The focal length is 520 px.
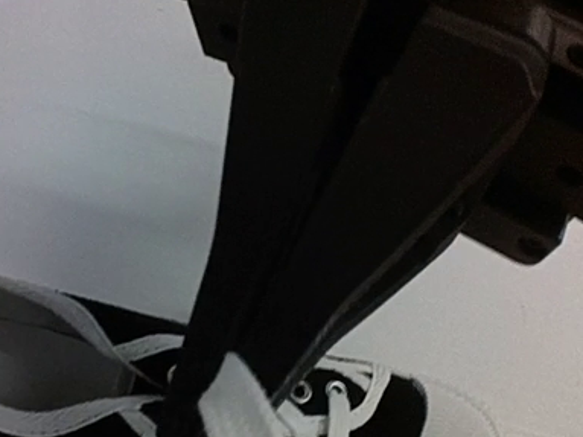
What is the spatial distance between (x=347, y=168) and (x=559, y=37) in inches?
1.81

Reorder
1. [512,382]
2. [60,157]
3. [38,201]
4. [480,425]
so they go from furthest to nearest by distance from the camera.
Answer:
1. [60,157]
2. [38,201]
3. [512,382]
4. [480,425]

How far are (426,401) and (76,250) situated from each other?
0.19 m

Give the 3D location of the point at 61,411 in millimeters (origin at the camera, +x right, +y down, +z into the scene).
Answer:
(-64, 55, 129)

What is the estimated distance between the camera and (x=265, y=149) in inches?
2.98

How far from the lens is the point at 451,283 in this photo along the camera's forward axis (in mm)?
290

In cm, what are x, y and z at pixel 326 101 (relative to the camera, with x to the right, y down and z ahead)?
(0.5, -1.7, 7.4)

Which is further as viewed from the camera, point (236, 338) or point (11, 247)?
point (11, 247)

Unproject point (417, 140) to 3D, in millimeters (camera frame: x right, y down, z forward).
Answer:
(18, -11, 70)

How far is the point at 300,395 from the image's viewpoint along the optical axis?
0.17 metres

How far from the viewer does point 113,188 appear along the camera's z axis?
11.75 inches

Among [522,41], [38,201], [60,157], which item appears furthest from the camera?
[60,157]

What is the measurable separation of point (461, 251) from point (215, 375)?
0.26 m

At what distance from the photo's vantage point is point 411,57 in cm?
7.1

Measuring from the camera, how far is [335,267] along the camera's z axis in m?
0.07

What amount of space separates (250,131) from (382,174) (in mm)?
20

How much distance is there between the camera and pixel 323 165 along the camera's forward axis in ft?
0.25

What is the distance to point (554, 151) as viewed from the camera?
93 millimetres

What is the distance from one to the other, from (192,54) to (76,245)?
0.24 meters

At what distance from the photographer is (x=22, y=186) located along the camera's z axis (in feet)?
0.94

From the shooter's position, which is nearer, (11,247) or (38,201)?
(11,247)

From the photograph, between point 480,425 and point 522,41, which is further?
point 480,425

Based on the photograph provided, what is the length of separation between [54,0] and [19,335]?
45.2 cm
